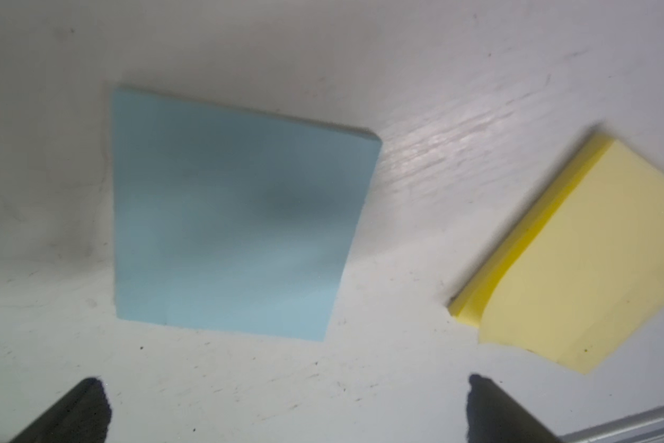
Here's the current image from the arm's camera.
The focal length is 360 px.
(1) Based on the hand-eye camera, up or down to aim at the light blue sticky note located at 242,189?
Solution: Up
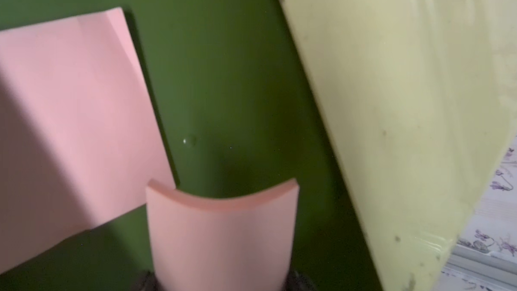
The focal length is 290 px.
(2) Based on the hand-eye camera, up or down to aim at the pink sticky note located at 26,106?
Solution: Up
